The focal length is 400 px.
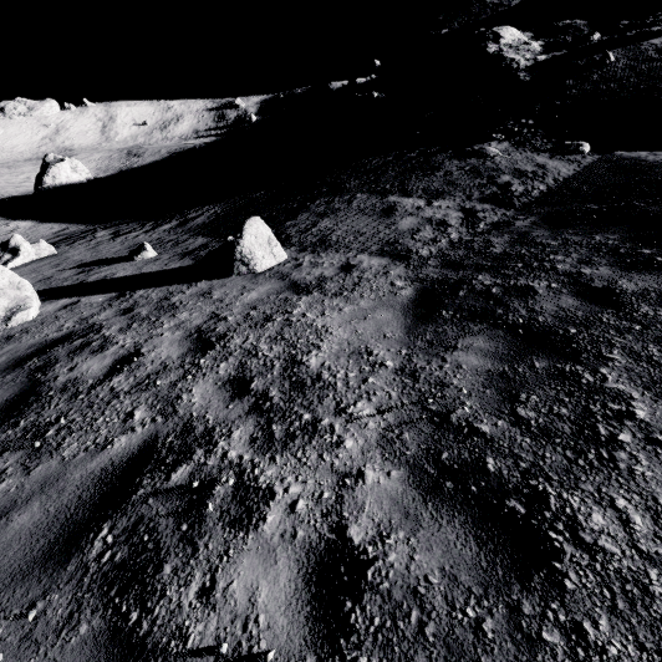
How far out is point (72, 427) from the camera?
158 inches

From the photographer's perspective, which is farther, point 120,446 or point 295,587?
point 120,446

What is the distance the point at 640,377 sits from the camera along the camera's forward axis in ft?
10.6

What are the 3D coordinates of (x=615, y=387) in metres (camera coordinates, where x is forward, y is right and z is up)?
(3.21, 2.23, -0.43)

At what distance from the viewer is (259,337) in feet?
17.2

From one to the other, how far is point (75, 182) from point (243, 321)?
114 feet

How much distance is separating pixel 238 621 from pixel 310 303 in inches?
173

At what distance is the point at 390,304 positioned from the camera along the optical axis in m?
5.66

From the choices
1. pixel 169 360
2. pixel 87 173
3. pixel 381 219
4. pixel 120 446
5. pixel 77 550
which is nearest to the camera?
pixel 77 550

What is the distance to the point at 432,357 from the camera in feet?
13.9

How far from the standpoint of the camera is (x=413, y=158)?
15530mm

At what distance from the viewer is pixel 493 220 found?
8764mm

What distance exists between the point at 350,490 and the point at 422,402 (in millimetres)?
1110

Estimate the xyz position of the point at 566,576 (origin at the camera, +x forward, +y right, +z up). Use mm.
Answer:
(2120, 1189, -1232)

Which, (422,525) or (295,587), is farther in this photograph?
(422,525)

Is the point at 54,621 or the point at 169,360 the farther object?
the point at 169,360

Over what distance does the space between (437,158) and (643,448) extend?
1398 centimetres

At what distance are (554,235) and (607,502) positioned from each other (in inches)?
221

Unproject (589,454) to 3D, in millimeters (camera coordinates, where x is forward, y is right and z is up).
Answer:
(2721, 1702, -806)

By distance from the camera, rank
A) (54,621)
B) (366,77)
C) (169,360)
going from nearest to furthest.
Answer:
(54,621), (169,360), (366,77)

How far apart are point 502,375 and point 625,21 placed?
32.2 metres

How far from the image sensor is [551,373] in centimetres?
354

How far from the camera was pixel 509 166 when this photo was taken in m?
12.1
